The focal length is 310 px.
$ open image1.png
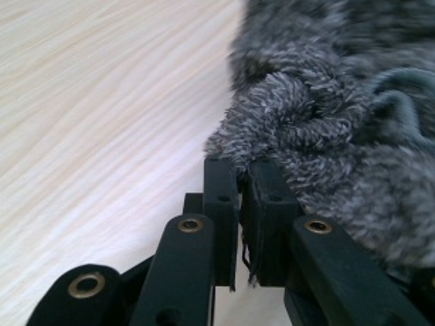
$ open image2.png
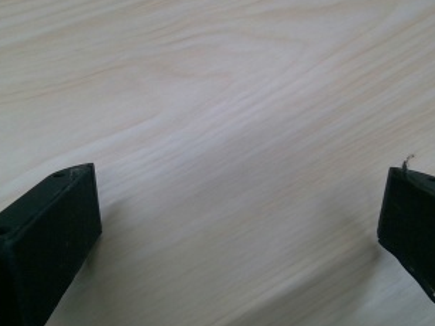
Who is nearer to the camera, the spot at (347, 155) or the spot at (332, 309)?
the spot at (332, 309)
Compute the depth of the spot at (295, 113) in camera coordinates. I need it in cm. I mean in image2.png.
roughly 11.9 cm
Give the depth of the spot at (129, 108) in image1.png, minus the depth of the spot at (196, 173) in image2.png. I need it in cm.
8.6 cm
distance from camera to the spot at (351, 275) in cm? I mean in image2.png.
roughly 9.5 cm
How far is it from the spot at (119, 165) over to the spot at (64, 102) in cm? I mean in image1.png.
roughly 6.6 cm
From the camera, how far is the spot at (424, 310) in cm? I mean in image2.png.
roughly 9.2 cm
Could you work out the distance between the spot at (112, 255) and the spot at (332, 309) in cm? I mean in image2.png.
roughly 6.8 cm
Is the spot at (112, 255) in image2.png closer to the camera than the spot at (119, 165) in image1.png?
yes
